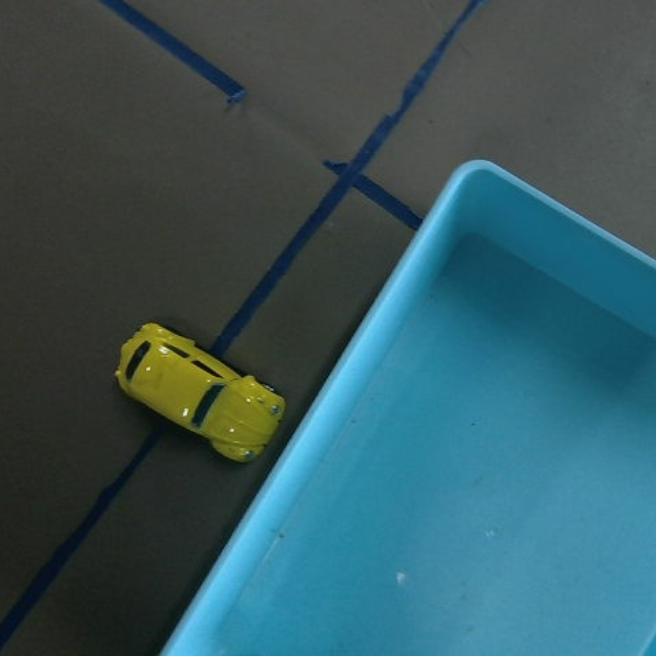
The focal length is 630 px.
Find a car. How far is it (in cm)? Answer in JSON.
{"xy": [163, 372], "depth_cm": 36.4}
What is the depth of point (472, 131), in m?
0.401
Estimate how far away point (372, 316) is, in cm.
29.3
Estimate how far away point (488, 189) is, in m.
0.314
